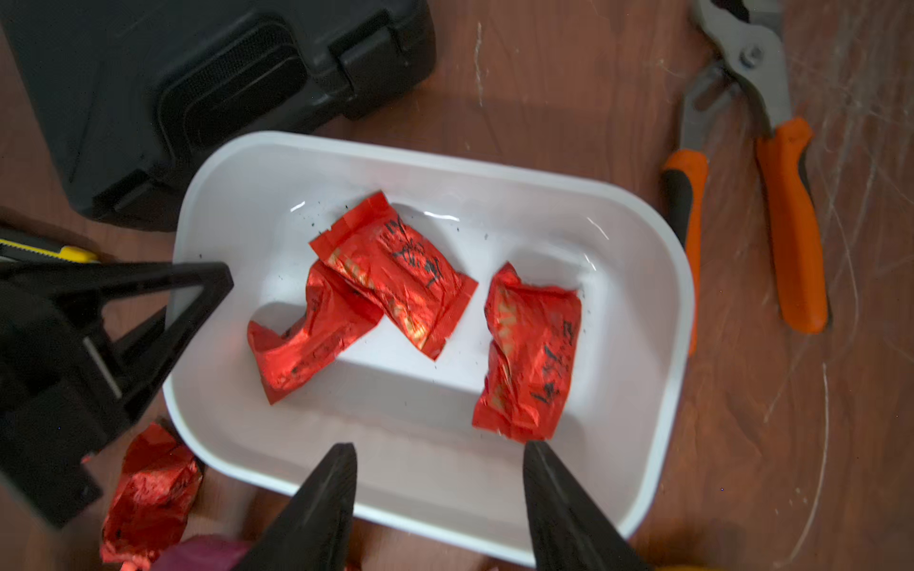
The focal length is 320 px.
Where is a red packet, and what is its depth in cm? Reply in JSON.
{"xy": [531, 316], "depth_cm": 18.8}
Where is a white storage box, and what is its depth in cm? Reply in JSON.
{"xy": [579, 234], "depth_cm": 18.9}
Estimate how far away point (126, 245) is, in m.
0.24
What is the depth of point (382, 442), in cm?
20.8
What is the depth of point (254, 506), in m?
0.24
